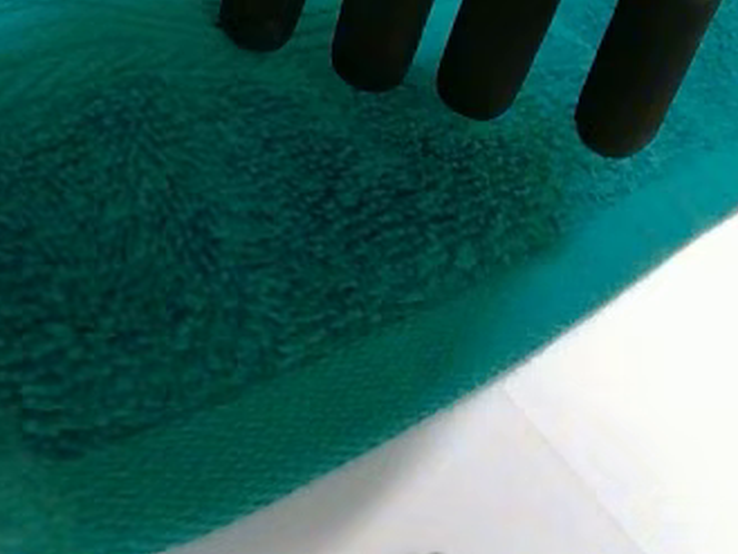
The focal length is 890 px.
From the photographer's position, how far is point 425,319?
0.145 meters

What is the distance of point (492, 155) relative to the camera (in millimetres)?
178

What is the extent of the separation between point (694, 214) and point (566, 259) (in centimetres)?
5.2

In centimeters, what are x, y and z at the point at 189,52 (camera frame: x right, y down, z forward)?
(-3.1, -3.9, 15.1)

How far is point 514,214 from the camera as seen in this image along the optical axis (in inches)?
6.74

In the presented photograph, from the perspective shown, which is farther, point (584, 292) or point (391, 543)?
point (584, 292)

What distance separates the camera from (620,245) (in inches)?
7.20

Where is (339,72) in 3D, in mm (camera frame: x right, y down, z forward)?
(-6, -39, 166)

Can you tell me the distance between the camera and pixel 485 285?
0.157m

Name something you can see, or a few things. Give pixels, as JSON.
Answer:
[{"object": "flat towel", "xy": [265, 297]}]

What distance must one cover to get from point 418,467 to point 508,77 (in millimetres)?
74

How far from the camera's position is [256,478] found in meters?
0.115

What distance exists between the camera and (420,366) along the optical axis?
13.9cm

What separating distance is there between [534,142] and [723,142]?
75mm

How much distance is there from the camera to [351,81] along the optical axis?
0.546 ft
